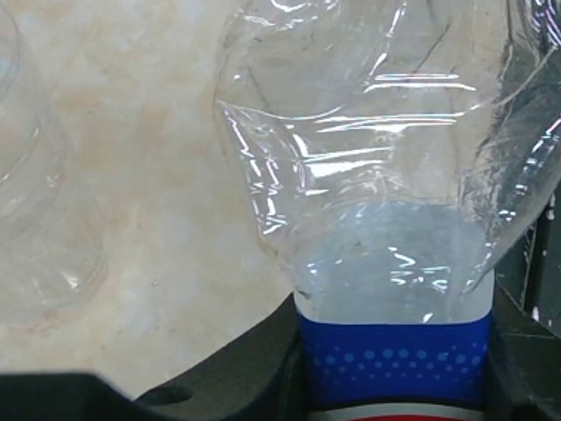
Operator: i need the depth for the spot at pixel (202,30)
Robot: 353mm
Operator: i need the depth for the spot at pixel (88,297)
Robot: 296mm
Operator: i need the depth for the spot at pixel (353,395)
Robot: 90mm
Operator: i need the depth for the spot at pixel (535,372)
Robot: 81mm
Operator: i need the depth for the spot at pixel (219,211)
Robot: 315mm
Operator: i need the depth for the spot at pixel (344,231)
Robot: 90mm
